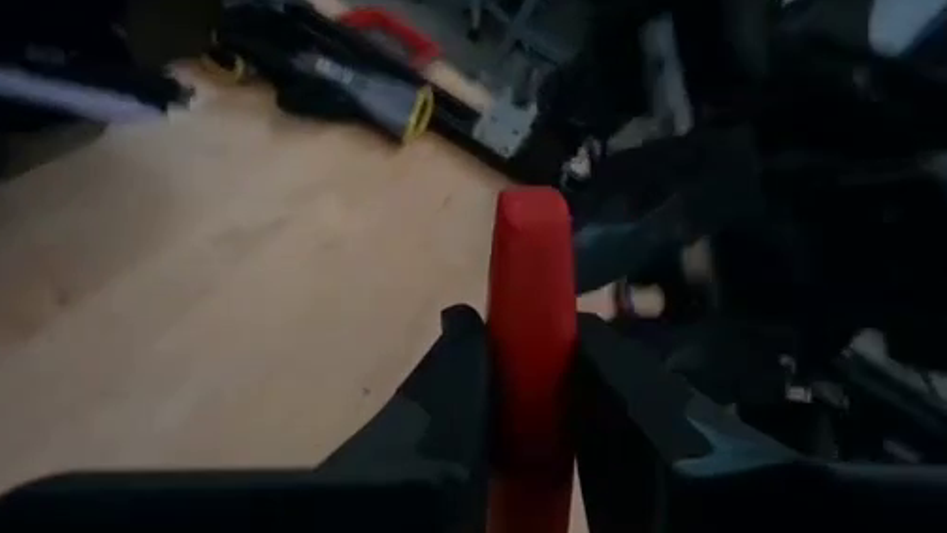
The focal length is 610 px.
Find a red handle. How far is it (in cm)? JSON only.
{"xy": [362, 19], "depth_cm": 76.7}
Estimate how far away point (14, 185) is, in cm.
36.2
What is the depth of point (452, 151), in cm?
65.1
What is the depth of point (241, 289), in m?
0.384
